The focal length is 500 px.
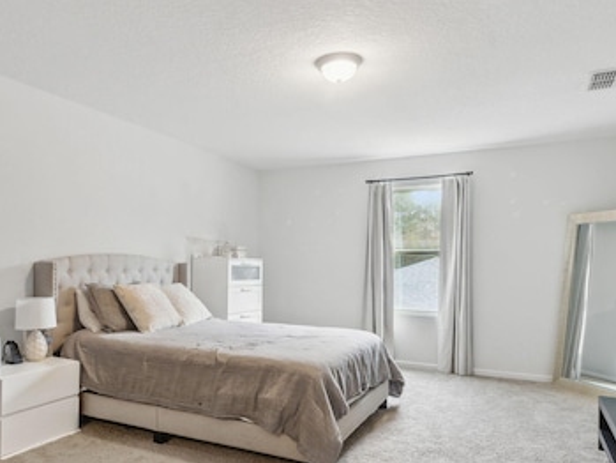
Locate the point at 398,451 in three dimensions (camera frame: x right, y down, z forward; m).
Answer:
(0.56, 1.42, 3.21)

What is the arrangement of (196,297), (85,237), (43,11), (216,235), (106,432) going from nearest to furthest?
(43,11) → (106,432) → (85,237) → (196,297) → (216,235)

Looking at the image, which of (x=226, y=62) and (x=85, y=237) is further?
(x=85, y=237)

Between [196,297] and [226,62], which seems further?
[196,297]

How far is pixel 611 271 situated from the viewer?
5.08 meters

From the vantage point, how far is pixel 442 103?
14.1 feet

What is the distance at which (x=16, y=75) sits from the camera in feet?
11.1

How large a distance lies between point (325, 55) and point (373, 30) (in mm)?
392

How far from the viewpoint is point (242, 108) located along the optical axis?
425 centimetres

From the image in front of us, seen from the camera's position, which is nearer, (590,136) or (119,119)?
(119,119)

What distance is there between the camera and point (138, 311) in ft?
12.6

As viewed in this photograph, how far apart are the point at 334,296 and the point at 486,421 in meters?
2.72

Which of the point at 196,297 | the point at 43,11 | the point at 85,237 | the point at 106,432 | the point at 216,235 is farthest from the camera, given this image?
the point at 216,235

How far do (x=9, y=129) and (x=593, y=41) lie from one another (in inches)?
147

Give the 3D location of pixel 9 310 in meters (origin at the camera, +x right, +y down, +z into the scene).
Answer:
(-2.16, 0.56, 3.33)

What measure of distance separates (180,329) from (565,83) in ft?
11.0

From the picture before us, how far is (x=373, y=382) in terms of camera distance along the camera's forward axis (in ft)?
12.3

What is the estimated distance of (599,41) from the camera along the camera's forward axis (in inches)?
127

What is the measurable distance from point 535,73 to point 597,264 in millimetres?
2368

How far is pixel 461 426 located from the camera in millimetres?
3805

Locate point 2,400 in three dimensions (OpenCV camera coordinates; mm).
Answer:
(-1815, 999, 2686)

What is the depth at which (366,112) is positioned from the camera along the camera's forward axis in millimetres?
4463

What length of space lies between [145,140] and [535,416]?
4166 millimetres
